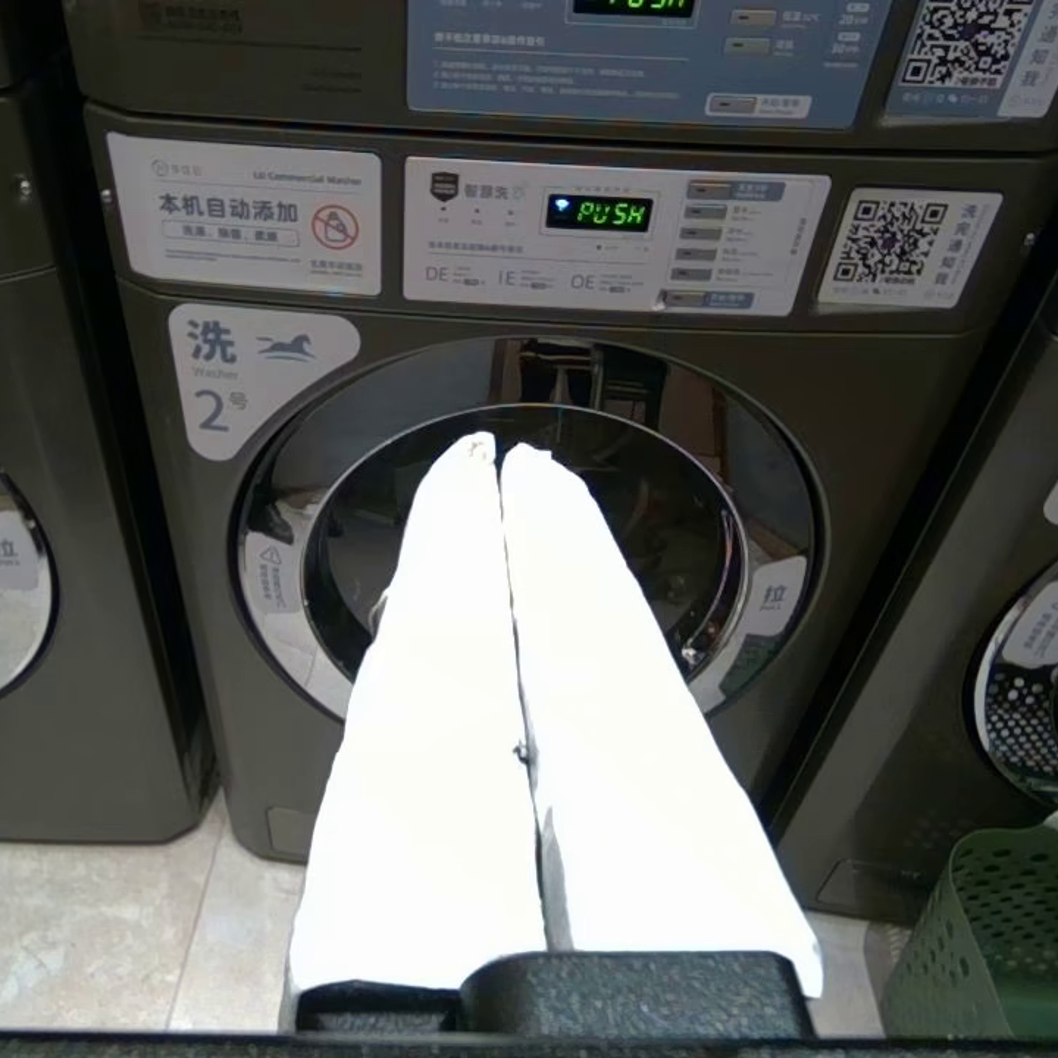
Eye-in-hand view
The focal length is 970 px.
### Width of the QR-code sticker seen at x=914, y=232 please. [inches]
Roughly 4.0 in

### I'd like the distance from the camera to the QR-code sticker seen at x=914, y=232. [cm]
Roughly 65.6 cm

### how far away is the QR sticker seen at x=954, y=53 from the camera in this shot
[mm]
Roughly 576 mm

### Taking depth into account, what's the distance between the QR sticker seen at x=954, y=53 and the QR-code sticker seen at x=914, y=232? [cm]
Roughly 11.6 cm

